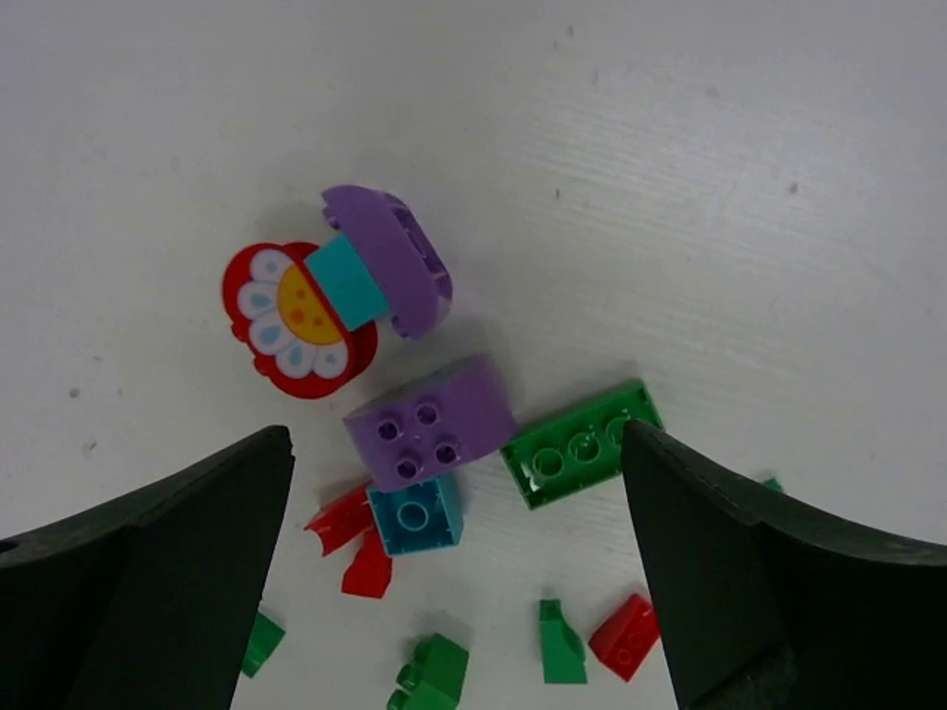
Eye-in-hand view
(1) Sweeping the gripper from the image's right edge toward its left edge, which object does it meet first, the purple brick near [429, 422] or the green brick near [582, 444]?
Solution: the green brick
(2) Which horizontal direction in the image must a gripper holding the teal brick near [415, 515] go to deliver it to the green brick near [582, 444], left or right?
Solution: right
